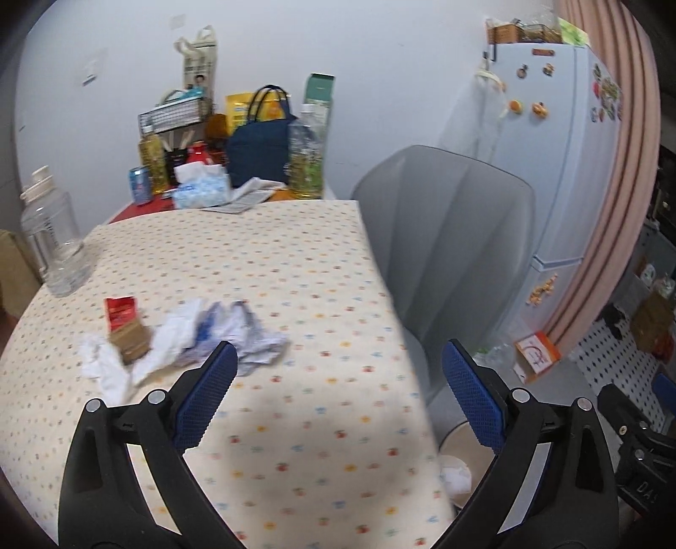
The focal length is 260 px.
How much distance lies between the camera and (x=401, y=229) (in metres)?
0.646

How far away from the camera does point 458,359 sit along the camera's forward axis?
9.2 centimetres

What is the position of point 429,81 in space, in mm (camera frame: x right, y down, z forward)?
(381, -784, 820)

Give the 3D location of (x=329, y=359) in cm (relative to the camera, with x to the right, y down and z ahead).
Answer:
(-0.8, 8.9, 25.1)

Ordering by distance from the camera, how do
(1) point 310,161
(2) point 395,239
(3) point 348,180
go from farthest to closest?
(3) point 348,180 → (2) point 395,239 → (1) point 310,161

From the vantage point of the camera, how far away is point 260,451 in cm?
16.6

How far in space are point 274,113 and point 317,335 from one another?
0.714 metres

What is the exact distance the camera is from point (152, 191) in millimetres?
612

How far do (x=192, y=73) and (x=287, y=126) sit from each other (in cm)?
49.7

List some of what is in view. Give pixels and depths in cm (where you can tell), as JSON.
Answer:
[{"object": "navy bag", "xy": [262, 148], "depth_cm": 60.0}, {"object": "clear jug", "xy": [55, 245]}, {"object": "white tissue", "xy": [106, 368]}, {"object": "dotted tablecloth", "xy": [296, 275], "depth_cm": 36.1}]

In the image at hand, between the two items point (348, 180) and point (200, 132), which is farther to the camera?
point (348, 180)

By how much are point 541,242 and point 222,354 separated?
103.5cm

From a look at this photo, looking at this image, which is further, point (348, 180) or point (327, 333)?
point (348, 180)

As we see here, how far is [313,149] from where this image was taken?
55.0 cm

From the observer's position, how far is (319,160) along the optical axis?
1.893 feet

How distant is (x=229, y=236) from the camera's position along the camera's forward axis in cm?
44.5

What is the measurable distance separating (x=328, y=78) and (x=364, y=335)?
34.01 inches

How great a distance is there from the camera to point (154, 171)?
0.634 meters
